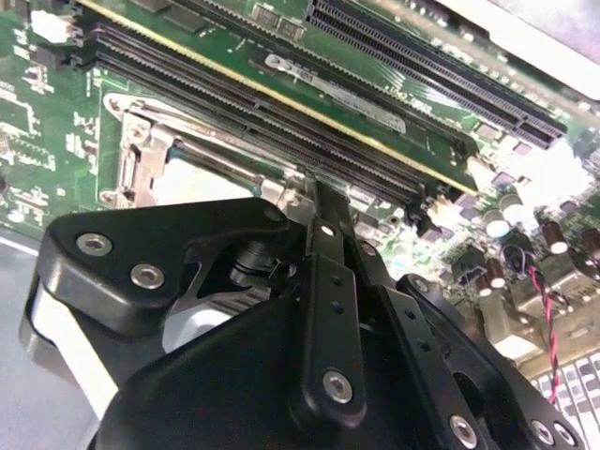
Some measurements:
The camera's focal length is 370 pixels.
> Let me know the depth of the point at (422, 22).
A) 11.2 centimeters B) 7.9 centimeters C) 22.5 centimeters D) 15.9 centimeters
A) 11.2 centimeters
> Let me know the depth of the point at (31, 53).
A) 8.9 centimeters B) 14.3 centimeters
B) 14.3 centimeters
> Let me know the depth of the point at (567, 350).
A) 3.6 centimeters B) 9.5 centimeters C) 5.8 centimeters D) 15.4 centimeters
D) 15.4 centimeters
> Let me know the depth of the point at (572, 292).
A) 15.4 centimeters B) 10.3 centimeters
A) 15.4 centimeters
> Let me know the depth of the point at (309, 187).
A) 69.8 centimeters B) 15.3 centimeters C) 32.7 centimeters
B) 15.3 centimeters
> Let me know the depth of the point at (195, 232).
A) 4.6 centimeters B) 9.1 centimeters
B) 9.1 centimeters
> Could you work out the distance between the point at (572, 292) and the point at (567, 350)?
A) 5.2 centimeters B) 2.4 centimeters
B) 2.4 centimeters
